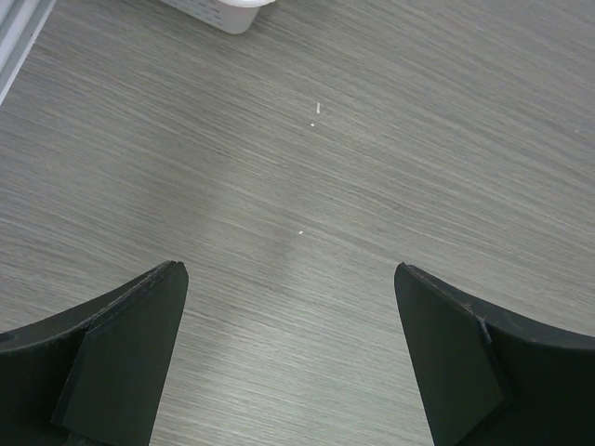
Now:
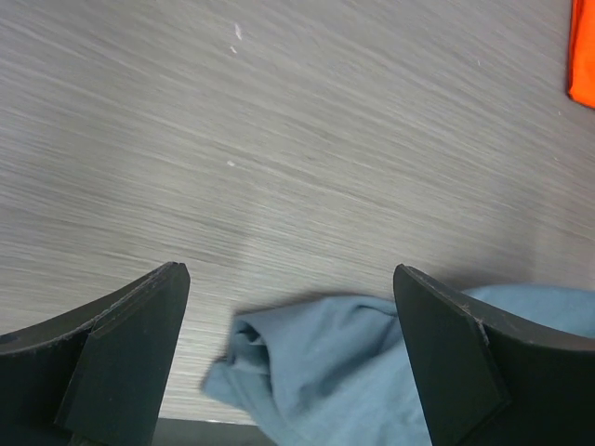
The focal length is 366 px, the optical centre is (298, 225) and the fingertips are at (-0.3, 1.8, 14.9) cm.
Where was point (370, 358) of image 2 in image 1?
out of view
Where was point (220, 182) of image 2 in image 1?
[289, 250]
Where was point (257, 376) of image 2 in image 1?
out of view
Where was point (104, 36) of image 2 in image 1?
[199, 116]
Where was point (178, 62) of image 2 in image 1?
[260, 137]
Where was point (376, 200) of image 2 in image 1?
[448, 276]
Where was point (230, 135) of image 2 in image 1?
[301, 204]
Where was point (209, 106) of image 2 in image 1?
[285, 177]
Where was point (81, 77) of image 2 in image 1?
[176, 151]
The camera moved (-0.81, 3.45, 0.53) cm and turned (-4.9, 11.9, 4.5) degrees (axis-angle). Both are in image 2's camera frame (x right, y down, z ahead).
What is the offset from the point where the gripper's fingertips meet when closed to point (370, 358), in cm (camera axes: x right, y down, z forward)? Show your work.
In image 1: out of view, so can't triangulate
Depth ≈ 33.1 cm
Right of the camera = (x − centre x) × depth ÷ focal length = (370 − 298) × 33.1 ÷ 366 = 6.5 cm
Down from the camera = (y − centre y) × depth ÷ focal length = (358 − 225) × 33.1 ÷ 366 = 12.0 cm
From the fingertips = (right, down, depth) − fingertips = (6.5, 12.0, 33.1) − (-0.3, 1.8, 14.9) = (6.8, 10.2, 18.2) cm
Between the fingers? no
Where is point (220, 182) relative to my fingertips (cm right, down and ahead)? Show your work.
In image 1: (289, 250)
Lens distortion: small
Corrected for the turn = (289, 250) rotated by (4.9, -11.9, -4.5) degrees = (212, 223)
Parallax in y = 223 − 182 = 41 px
Pixels from centre = 223 − 225 = -2 px
Depth = (focal length × move down − pixels from centre × move ahead) ÷ parallax = (366 × 3.45 − (-2) × 0.53) ÷ 41 = (1262.7 − (-1.06)) ÷ 41 = 1263.76 ÷ 41 = 30.8 cm
Right of the camera = (x − centre x) × depth ÷ focal length = (220 − 298) × 30.8 ÷ 366 = -6.6 cm
Down from the camera = (y − centre y) × depth ÷ focal length = (182 − 225) × 30.8 ÷ 366 = -3.6 cm
From the fingertips = (right, down, depth) − fingertips = (-6.6, -3.6, 30.8) − (-0.3, 1.8, 14.9) = (-6.3, -5.4, 15.9) cm
Between the fingers? no
